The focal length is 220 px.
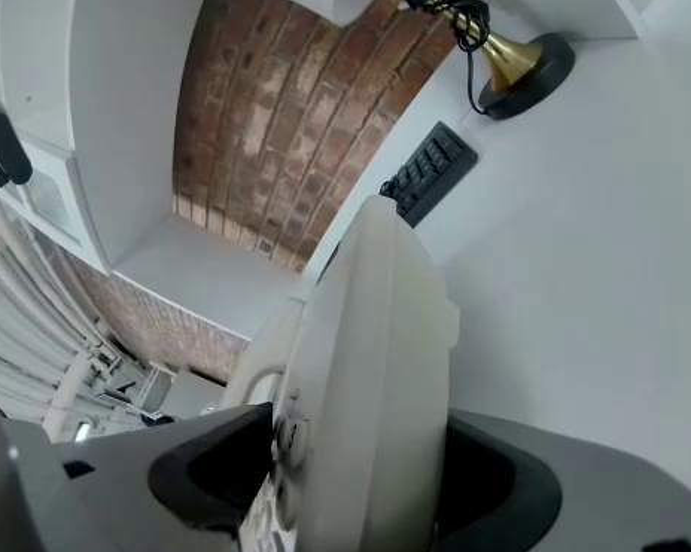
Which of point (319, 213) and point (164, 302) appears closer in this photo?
point (319, 213)

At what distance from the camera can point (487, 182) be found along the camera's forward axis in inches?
7.51

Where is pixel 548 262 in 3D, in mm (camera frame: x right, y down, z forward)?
(127, -11, 113)

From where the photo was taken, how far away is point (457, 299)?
17.1 cm

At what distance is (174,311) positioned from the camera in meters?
1.175

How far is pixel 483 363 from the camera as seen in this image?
4.95 inches

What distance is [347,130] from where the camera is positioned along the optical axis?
432mm

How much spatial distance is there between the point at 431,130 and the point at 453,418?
1.239 ft

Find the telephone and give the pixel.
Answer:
(367, 415)

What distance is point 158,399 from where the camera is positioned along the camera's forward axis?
1989 millimetres

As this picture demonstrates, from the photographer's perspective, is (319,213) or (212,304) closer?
(212,304)

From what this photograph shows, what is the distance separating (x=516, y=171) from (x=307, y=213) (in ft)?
1.651

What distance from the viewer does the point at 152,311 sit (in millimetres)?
1245

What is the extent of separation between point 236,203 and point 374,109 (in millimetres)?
437

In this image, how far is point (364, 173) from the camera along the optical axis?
0.418 meters

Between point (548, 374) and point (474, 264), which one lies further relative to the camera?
point (474, 264)

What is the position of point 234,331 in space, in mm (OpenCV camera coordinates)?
(-254, 122, 473)

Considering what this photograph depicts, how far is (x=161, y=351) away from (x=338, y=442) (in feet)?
9.069
